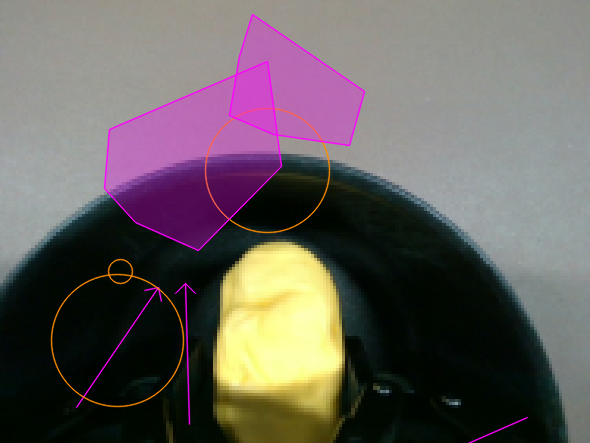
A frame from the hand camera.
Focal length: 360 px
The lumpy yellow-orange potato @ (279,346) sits 4cm from the gripper's fingertips.
